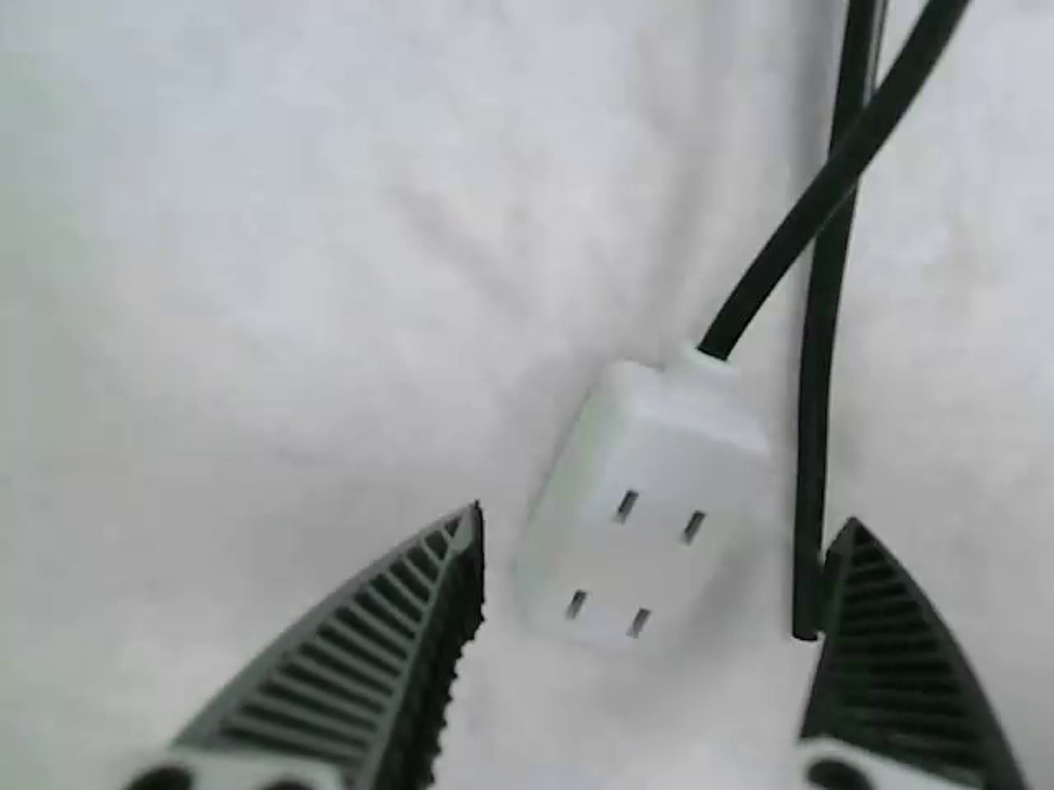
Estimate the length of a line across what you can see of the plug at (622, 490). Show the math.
Actual size ≈ 3.9 cm
Edges: (557, 458), (732, 545)
Apparent size = √((732 − 557)² + (545 − 458)²) = 195 px
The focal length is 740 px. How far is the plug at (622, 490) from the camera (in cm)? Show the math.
Distance from the camera = focal length × actual size ÷ apparent size = 740 × 3.9 ÷ 195 = 14.8 cm
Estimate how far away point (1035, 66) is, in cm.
11.5
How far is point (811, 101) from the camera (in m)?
0.119
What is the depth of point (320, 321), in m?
0.136
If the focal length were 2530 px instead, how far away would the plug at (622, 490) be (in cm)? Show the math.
Distance from the camera = focal length × actual size ÷ apparent size = 2530 × 3.9 ÷ 195 = 50.6 cm
